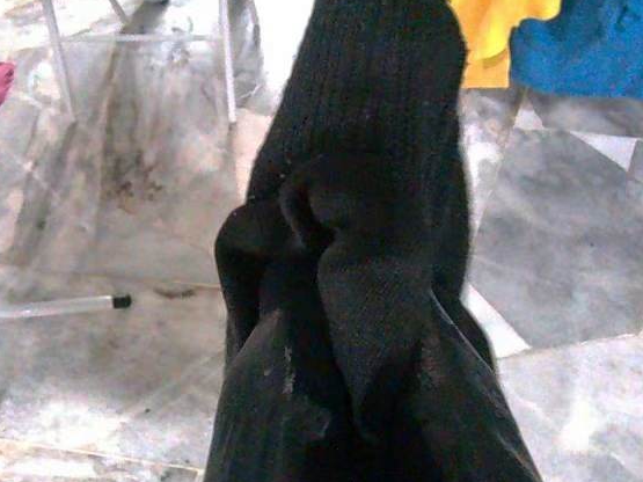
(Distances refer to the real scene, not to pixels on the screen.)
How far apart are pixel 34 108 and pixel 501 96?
43.91 inches

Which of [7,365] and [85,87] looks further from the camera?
[85,87]

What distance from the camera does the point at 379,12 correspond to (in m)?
0.080

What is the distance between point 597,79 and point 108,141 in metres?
0.984

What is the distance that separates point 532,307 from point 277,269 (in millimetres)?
810

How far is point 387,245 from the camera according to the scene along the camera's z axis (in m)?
0.062

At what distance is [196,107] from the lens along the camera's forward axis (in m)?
1.096

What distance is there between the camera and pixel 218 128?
1056mm

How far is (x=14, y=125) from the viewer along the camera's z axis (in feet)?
3.606

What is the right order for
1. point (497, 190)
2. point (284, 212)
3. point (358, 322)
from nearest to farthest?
point (358, 322), point (284, 212), point (497, 190)

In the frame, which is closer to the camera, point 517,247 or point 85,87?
point 517,247

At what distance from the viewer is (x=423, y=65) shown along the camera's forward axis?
0.264ft

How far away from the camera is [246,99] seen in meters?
1.101

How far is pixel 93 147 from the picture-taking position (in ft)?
3.428

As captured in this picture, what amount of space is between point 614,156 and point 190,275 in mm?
879

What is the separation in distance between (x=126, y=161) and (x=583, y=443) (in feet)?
3.277

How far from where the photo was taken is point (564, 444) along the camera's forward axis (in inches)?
27.18

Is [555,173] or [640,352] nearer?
[640,352]

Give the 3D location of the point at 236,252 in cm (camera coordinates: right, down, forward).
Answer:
(-1.7, 0.2, 9.6)

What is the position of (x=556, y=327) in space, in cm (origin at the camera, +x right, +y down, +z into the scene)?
(39.2, 14.4, 78.1)

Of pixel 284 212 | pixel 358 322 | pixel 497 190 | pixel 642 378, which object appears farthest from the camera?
pixel 497 190

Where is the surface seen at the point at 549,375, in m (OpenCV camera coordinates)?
(0.362, 0.215, 0.741)

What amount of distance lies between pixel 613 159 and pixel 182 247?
2.898 ft
